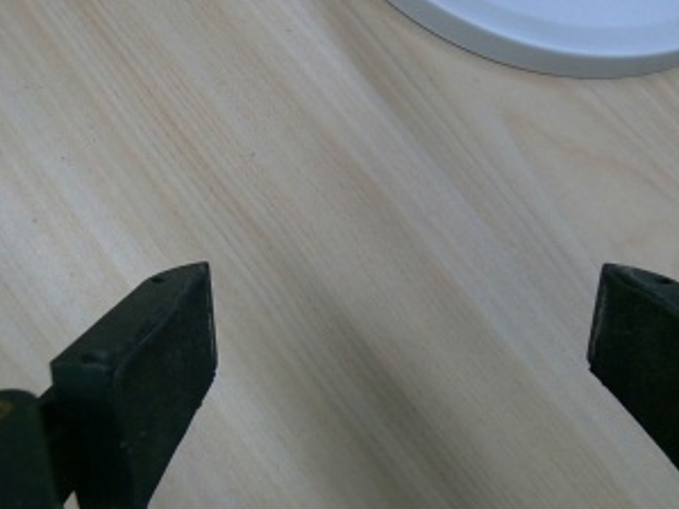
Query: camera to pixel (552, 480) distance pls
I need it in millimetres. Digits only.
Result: 145
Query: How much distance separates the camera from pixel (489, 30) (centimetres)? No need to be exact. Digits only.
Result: 16
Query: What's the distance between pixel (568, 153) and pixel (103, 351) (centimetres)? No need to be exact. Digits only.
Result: 16
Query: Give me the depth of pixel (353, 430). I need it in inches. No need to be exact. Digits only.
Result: 6
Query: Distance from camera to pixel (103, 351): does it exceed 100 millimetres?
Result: no
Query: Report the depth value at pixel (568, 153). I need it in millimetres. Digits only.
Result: 167
